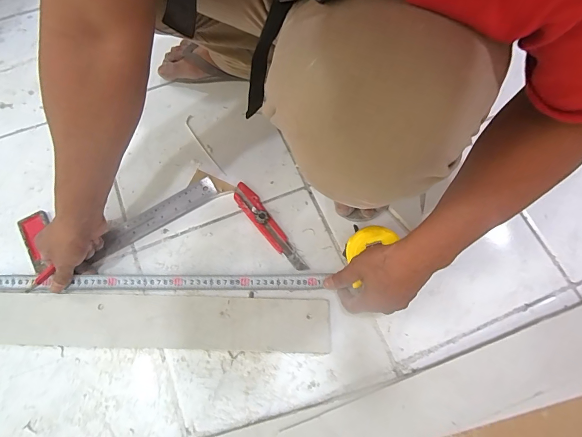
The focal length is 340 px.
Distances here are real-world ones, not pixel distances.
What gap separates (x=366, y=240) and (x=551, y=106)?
241 millimetres

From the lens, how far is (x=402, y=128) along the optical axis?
0.20m

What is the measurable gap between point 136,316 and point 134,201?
18.3 cm

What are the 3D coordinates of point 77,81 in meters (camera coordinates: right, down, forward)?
(-0.205, -0.131, 0.308)

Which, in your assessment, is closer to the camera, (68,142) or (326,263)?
(68,142)

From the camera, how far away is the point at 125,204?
0.53 m

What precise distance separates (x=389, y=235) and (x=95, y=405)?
45.6 centimetres

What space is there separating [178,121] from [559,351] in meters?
0.66

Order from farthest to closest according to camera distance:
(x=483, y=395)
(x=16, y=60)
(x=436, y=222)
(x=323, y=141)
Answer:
(x=16, y=60)
(x=483, y=395)
(x=436, y=222)
(x=323, y=141)

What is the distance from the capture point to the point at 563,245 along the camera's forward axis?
55.9 cm

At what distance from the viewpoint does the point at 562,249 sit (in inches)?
21.96

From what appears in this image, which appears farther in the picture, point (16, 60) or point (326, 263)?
point (16, 60)

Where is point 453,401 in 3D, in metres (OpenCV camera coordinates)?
(0.199, 0.226, 0.436)

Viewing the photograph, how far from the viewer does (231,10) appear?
41.8 cm

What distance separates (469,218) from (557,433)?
32.3 cm

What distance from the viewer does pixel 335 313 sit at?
0.49 m

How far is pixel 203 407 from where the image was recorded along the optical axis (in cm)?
44.5

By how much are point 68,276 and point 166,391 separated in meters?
0.21

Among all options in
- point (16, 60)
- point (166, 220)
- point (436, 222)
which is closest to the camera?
point (436, 222)

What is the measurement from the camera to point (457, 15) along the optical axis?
0.20 meters

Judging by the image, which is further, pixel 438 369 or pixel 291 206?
pixel 291 206

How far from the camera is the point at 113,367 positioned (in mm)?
452

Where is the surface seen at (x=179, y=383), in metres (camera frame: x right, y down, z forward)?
(-0.155, 0.228, 0.453)
